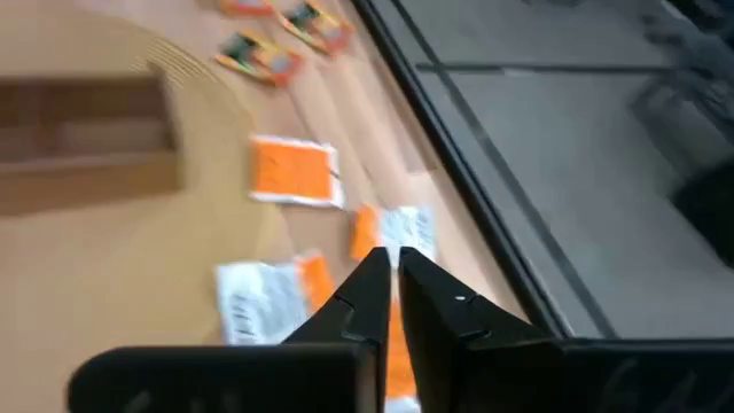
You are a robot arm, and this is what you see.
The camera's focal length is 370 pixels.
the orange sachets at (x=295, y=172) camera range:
34.2cm.
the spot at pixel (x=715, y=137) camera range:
245.5cm.
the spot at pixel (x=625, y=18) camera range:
331.4cm.
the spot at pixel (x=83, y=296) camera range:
23.7cm.
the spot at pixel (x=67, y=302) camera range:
23.3cm.
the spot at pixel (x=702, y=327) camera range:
163.8cm.
